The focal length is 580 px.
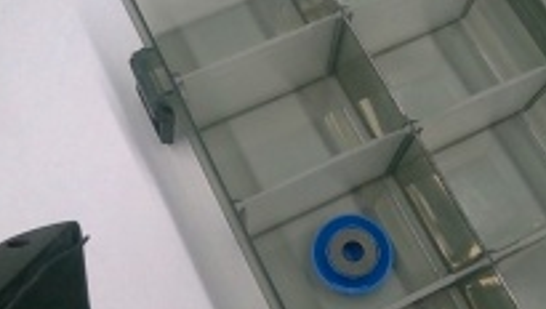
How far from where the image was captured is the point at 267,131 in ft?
0.764

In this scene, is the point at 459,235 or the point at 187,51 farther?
the point at 187,51

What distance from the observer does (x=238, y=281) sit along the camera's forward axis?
0.693 ft

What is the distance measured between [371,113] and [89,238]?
11.6cm

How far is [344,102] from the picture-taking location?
237mm

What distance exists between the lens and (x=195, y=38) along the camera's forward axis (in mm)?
248

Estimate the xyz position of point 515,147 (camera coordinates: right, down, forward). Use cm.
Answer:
(9.8, -0.3, 23.2)

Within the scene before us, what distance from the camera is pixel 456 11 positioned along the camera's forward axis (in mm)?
246

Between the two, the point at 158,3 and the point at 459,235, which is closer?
the point at 459,235

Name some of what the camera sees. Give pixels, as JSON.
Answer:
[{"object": "blue ring", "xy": [352, 254]}]

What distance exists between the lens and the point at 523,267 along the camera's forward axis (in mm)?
214

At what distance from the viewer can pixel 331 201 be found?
0.221 m

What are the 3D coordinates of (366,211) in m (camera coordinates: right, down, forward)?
(0.036, 0.022, 0.220)

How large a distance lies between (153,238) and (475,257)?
11.5 cm

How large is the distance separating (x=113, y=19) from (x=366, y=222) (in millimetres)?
137

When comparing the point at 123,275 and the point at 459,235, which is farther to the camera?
the point at 123,275

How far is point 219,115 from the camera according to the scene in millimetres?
228

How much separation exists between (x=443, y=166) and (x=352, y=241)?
0.050 metres
